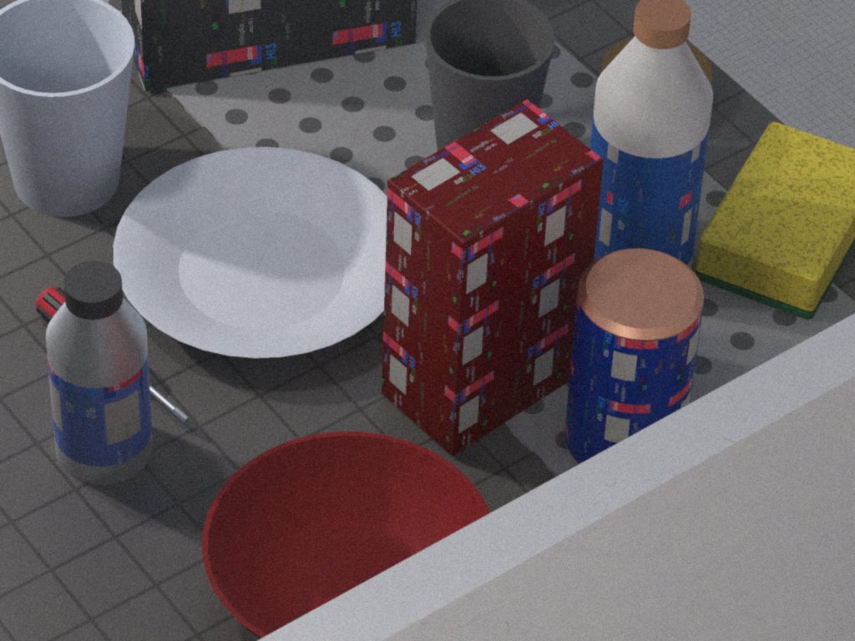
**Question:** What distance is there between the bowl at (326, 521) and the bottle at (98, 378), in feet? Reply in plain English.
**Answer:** It comes to 0.5 ft.

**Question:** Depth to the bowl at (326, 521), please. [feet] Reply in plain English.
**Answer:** The bowl at (326, 521) sits about 5.6 ft away.

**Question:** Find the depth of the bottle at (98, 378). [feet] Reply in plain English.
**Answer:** It's roughly 5.4 ft from the lens.

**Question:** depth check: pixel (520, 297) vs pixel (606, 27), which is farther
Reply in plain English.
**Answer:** Pixel (606, 27) is farther.

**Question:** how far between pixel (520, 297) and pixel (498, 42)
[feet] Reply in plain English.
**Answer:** Somewhere around 0.8 ft.

